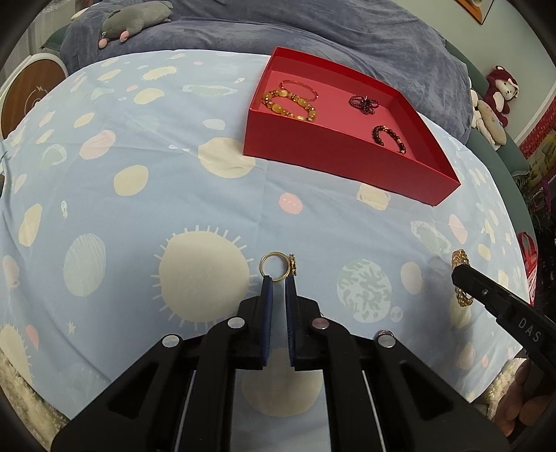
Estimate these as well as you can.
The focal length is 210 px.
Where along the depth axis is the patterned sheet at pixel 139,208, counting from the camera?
The range from the camera to the patterned sheet at pixel 139,208 is 13.7 centimetres.
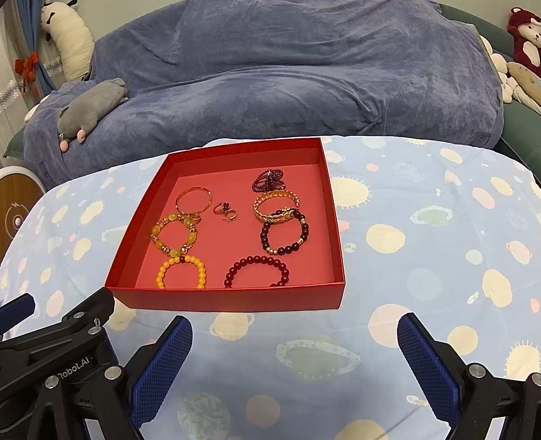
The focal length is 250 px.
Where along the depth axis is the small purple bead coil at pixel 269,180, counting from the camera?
The range from the camera to the small purple bead coil at pixel 269,180 is 35.0 centimetres.
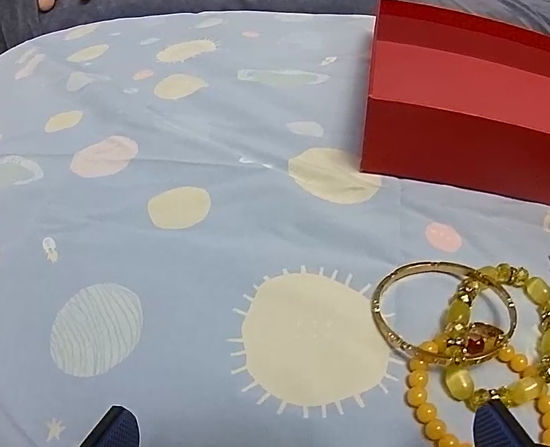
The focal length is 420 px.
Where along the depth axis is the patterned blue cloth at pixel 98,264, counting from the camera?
The range from the camera to the patterned blue cloth at pixel 98,264 is 19.5 centimetres.
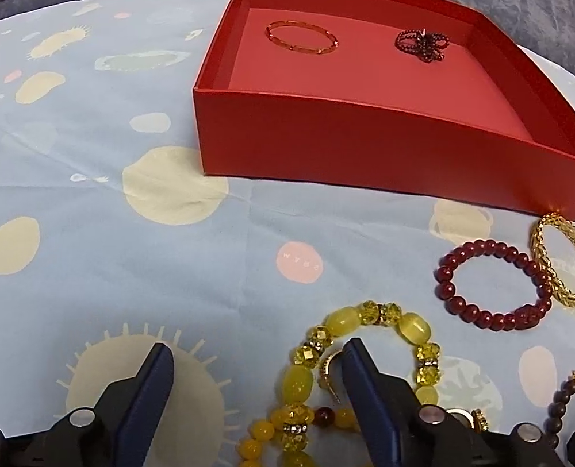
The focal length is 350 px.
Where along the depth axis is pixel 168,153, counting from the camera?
The range from the camera to pixel 168,153 is 17.3 centimetres.
